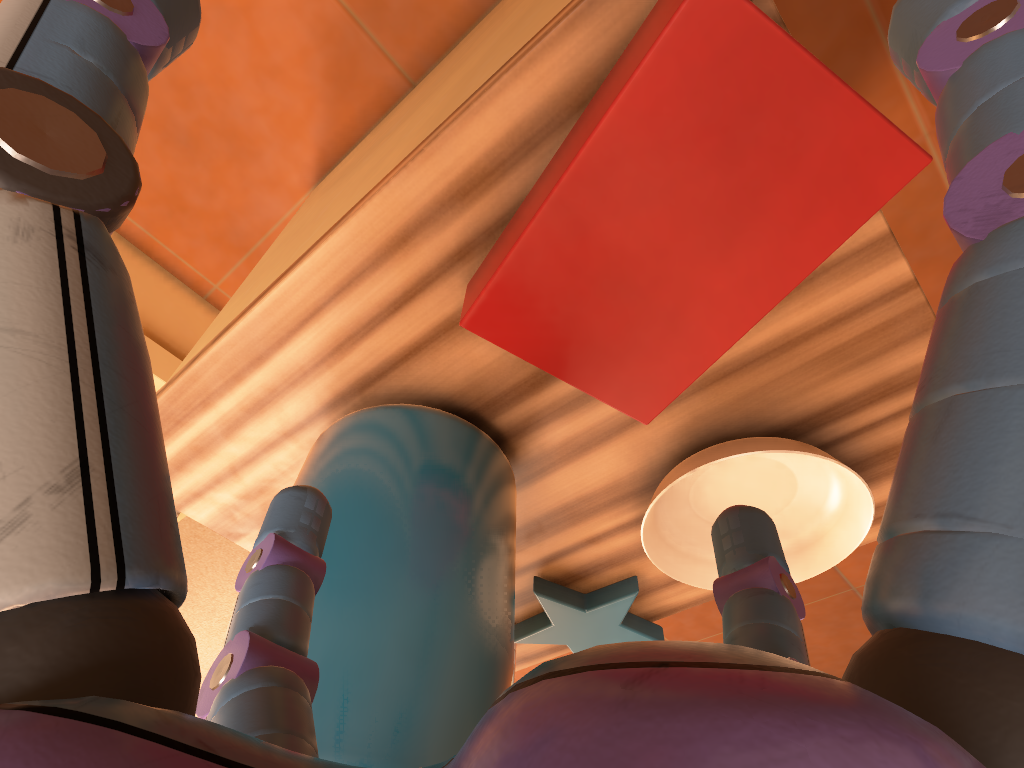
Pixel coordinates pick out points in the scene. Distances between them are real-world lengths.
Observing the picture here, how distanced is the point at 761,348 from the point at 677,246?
0.142 m

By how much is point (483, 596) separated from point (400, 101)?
819 mm

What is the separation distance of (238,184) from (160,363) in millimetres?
326

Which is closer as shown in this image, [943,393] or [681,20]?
[943,393]

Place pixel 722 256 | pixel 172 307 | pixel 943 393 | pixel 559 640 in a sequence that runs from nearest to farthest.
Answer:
pixel 943 393
pixel 722 256
pixel 559 640
pixel 172 307

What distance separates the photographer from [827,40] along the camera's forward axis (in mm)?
868

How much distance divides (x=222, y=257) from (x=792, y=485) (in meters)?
1.031

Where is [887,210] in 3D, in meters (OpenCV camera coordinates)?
(0.617, -0.285, 1.017)

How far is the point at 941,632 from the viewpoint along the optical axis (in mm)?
52

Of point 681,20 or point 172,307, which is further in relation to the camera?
point 172,307

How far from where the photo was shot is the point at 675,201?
12.85 inches

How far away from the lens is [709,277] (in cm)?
35.4

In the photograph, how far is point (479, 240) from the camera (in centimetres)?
40.1

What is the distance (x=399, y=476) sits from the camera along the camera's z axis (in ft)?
1.307

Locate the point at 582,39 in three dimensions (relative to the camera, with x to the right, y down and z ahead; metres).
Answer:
(0.037, -0.181, 0.325)

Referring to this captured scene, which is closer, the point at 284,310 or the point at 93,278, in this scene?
the point at 93,278

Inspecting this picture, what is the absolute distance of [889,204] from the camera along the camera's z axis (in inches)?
39.80

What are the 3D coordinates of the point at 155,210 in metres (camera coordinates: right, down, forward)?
(-0.622, -0.303, 1.082)

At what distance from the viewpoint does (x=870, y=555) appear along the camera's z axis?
1589 millimetres

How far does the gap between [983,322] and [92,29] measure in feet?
0.395

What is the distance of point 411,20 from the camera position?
0.878 metres

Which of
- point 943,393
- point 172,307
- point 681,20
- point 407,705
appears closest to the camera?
point 943,393

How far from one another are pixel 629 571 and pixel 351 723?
15.05 inches
